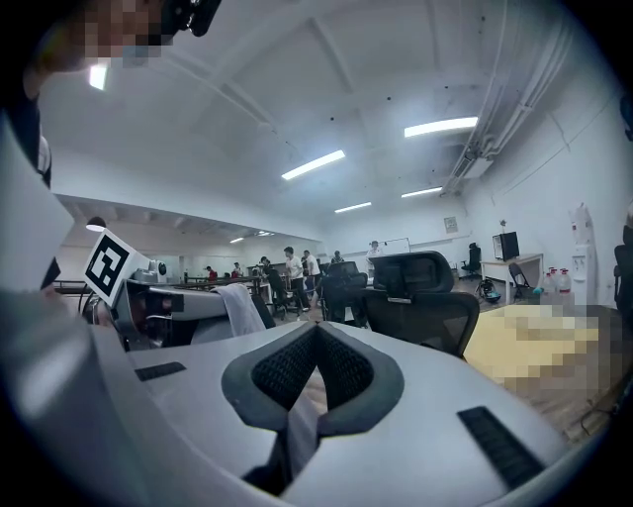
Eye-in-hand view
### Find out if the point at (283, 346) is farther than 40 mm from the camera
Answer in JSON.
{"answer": true}

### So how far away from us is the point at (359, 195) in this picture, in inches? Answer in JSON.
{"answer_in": 201.4}

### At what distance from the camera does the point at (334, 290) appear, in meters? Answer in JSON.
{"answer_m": 1.805}

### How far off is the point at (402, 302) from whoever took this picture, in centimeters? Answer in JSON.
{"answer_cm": 52.2}

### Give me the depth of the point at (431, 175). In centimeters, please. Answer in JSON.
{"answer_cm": 371.5}

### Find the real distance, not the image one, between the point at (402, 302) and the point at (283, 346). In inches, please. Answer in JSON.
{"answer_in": 23.0}

